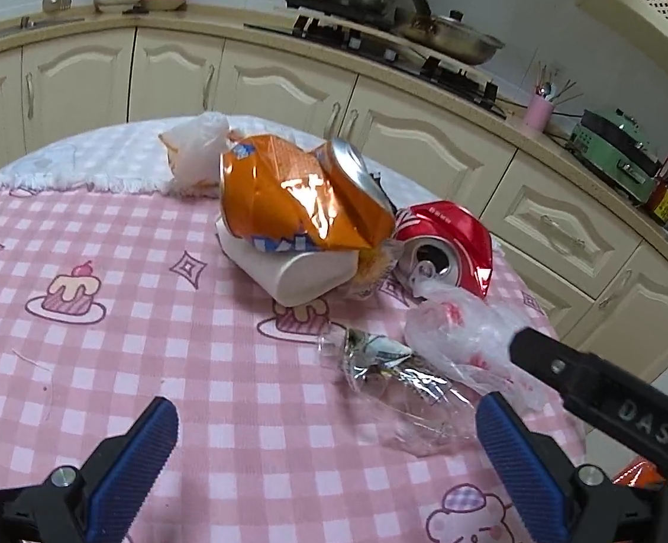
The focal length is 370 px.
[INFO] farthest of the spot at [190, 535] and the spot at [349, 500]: The spot at [349, 500].
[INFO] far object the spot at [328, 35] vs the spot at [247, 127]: The spot at [328, 35].
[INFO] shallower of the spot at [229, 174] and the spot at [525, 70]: The spot at [229, 174].
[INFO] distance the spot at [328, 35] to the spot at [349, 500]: 112 centimeters.
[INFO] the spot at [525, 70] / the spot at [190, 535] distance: 144 centimeters.
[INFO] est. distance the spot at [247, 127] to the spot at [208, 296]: 29 centimeters.
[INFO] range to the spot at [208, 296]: 21 centimeters.
